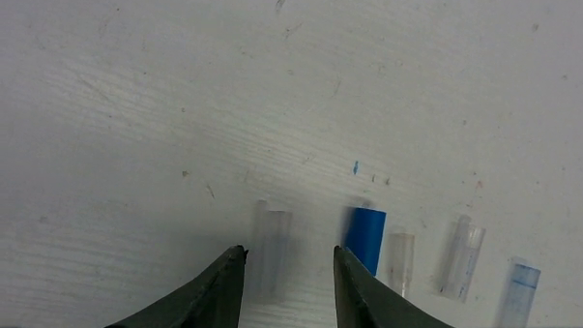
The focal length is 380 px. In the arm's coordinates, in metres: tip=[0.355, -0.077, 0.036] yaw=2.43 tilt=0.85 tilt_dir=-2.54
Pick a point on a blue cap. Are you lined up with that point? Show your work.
Blue cap: at (364, 237)
Going straight down, the gripper lands at: (281, 243)
Gap right in the picture ≈ 0.037 m
Gap up in the picture ≈ 0.003 m
Picture right, in the arm's axes = (cos(yaw), sin(yaw)) = (cos(2.43), sin(2.43)) = (-0.757, 0.653)
Picture up, in the arm's axes = (-sin(yaw), cos(yaw)) = (-0.653, -0.757)
Move = gap right * picture right + gap up * picture up = 0.037 * (-0.757, 0.653) + 0.003 * (-0.653, -0.757) = (-0.030, 0.022) m
New position = tip + move = (0.355, -0.077) + (-0.030, 0.022) = (0.325, -0.055) m
Length of the move = sqrt((-0.030)^2 + 0.022^2) = 0.037 m
Lined up (within 0.02 m)? 0.037 >= 0.02, so no
